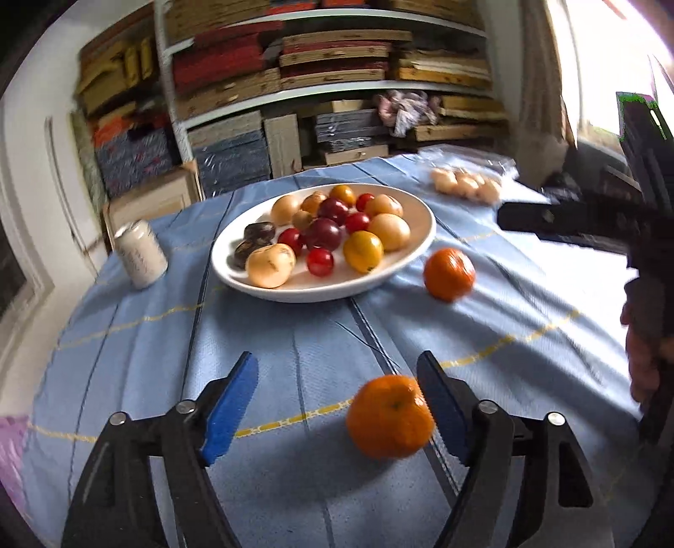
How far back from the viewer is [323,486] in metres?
0.112

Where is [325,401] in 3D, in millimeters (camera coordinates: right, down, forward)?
(-8, 75, 158)

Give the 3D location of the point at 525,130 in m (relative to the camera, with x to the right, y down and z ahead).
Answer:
(1.133, -0.949, 1.035)

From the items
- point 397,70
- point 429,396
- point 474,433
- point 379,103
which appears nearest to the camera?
point 474,433

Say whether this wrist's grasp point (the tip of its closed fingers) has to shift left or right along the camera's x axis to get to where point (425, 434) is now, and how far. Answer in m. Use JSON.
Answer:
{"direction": "right", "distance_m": 0.041}

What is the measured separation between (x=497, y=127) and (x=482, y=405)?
5.810 feet

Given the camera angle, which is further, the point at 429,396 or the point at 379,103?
the point at 379,103

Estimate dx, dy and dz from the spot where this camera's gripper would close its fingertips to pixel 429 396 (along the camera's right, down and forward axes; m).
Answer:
(0.038, 0.010, -0.036)

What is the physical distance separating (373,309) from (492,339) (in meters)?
0.103

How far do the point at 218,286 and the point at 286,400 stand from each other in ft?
0.559

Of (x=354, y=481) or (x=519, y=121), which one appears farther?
(x=519, y=121)

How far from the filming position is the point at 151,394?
16.5cm

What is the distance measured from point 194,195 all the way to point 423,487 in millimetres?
1391

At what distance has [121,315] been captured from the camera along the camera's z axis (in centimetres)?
25.7

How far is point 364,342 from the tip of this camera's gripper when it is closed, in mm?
66

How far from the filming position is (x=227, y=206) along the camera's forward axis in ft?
1.687

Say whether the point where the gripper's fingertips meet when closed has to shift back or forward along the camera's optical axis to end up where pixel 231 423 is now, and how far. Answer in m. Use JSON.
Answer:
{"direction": "back", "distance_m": 0.051}

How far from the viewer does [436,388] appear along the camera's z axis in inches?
3.46

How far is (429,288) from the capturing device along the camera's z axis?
20.9 cm

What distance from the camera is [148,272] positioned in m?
0.293

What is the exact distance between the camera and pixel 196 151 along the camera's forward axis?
1.065m

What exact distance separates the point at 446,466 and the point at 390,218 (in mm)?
228

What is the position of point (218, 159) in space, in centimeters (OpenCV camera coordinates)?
(-62.4, -66.2, 112.7)

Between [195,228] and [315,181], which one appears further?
[315,181]

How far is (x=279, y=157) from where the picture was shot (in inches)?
47.97

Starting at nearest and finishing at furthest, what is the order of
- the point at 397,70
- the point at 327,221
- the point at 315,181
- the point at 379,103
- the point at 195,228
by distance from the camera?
the point at 327,221 → the point at 195,228 → the point at 315,181 → the point at 397,70 → the point at 379,103

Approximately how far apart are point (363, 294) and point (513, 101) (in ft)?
5.767
